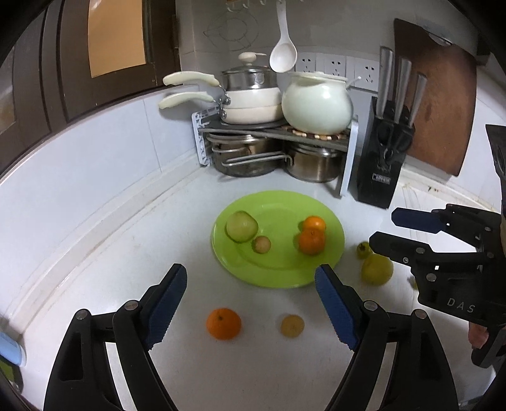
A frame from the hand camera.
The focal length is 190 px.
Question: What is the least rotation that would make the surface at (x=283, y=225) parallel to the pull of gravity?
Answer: 90 deg

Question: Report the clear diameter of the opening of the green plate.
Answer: 7.8 inches

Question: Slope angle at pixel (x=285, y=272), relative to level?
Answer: 22 deg

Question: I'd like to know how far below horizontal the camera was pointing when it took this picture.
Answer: 37 deg

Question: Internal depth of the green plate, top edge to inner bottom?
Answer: 0.6 inches

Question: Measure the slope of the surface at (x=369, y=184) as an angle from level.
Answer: 81 deg

